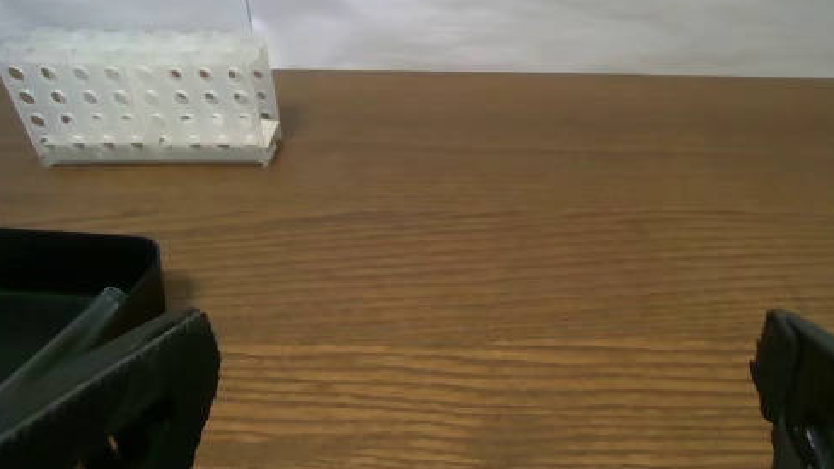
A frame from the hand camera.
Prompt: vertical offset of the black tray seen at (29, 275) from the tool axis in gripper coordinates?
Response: Down by 140 millimetres.

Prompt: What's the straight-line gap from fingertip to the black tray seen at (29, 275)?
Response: 362 millimetres.

